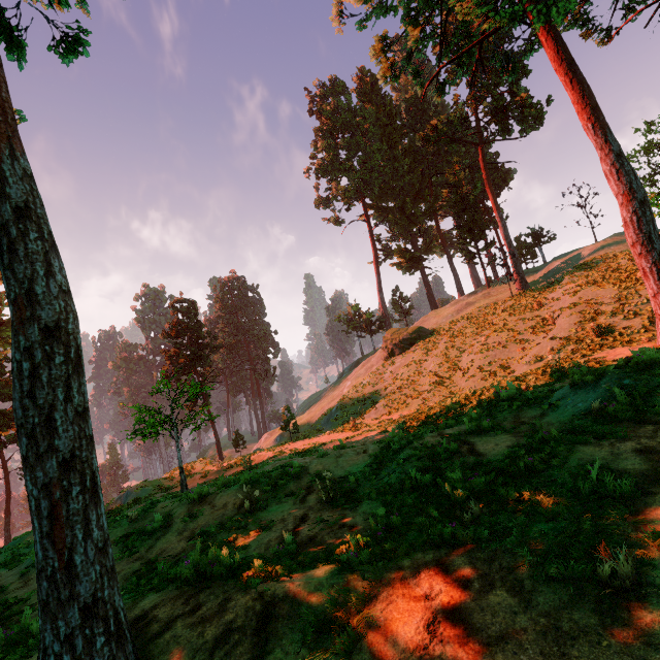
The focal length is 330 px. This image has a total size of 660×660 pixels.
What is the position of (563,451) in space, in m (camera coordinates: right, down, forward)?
(3.90, 2.02, 5.50)

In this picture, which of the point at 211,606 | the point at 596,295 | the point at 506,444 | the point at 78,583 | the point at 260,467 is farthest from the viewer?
the point at 596,295

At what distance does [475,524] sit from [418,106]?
66.9 meters

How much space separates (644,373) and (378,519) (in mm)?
6288

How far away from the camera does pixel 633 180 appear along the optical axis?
10789mm

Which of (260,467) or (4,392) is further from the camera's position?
(4,392)

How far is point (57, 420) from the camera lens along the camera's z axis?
138 inches

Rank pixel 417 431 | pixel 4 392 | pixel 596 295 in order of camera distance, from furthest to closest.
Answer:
pixel 4 392 > pixel 596 295 > pixel 417 431

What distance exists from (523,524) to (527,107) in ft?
141

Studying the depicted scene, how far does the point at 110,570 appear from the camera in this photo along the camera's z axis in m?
3.53

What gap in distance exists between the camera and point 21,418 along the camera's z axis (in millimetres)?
3426

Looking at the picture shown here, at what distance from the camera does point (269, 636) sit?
360 centimetres

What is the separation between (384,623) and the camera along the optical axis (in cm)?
338

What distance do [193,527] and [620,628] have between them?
978 cm

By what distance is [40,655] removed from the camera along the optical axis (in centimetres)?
315

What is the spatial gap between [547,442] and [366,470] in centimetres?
469

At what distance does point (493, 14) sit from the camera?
9562mm

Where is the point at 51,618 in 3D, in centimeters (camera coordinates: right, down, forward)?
(-268, 277, 317)

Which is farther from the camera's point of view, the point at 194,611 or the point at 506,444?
the point at 506,444

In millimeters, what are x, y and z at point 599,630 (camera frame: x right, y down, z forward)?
(2136, 2381, 2613)

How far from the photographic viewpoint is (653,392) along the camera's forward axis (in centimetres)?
627

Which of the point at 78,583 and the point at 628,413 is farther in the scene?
the point at 628,413

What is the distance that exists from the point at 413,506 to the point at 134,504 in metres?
24.1
